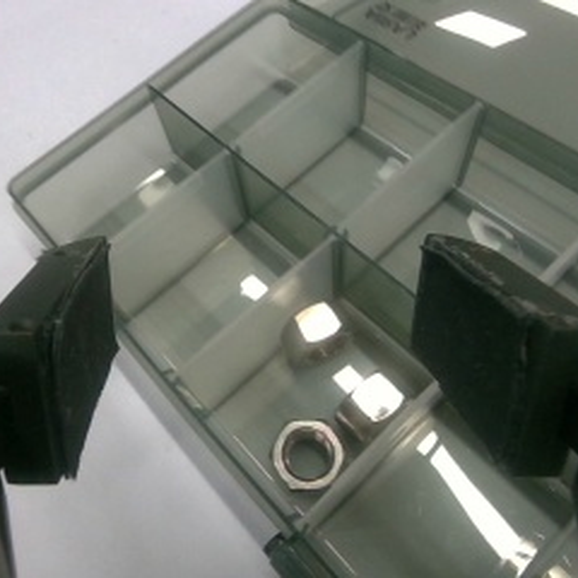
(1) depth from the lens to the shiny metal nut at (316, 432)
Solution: 16.1 centimeters
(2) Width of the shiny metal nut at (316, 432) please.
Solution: 2.1 centimeters
